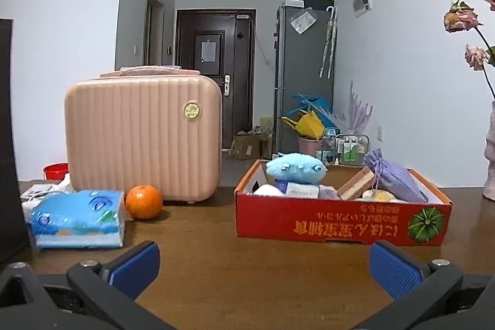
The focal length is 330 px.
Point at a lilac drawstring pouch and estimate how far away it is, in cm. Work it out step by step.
Location: (392, 178)
Endpoints: (387, 191), (404, 167)
Apparent span = √((404 - 387)² + (191 - 167)²) = 29 px
Actual span ≈ 4.9 cm
Depth = focal length × actual span / apparent span = 330 × 4.9 / 29 = 55.8 cm
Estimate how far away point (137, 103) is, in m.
0.544
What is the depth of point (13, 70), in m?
2.382
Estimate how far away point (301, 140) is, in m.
2.958
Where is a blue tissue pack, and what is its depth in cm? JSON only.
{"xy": [77, 217], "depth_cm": 39.4}
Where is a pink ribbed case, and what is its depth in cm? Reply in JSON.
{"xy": [144, 136], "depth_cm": 55.9}
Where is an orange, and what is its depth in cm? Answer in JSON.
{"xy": [143, 201], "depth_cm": 50.9}
